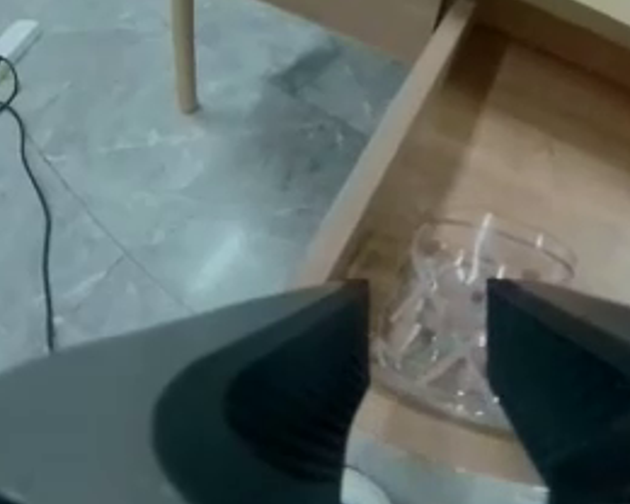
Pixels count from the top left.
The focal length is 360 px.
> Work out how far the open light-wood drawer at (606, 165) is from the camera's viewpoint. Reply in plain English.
Looking through the camera, the open light-wood drawer at (606, 165) is about 22.4 centimeters away.
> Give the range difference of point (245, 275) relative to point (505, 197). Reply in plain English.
The distance from the camera to point (245, 275) exceeds that to point (505, 197) by 33.7 centimeters.
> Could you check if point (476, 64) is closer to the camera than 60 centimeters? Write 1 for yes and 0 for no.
1
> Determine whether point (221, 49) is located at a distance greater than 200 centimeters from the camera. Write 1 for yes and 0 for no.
0
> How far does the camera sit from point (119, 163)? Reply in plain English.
The scene depth at point (119, 163) is 64.4 centimeters.
